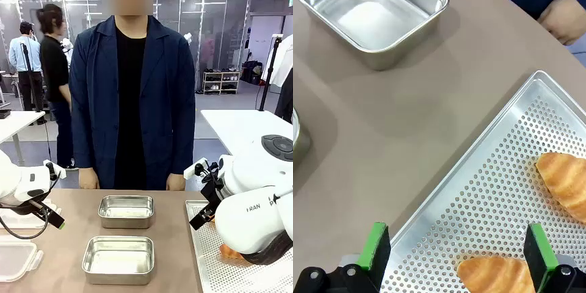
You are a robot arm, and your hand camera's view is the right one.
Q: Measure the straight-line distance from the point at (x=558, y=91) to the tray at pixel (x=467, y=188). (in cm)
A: 18.0 cm.
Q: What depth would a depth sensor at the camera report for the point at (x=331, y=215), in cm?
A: 24.5 cm.
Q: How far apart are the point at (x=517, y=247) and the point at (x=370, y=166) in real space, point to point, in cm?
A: 19.2 cm.
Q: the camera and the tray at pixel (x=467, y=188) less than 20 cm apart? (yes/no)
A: No.
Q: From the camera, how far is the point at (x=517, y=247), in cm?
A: 26.1 cm.
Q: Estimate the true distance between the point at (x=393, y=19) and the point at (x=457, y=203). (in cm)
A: 25.1 cm.
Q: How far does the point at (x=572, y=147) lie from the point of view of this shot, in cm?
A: 29.3 cm.
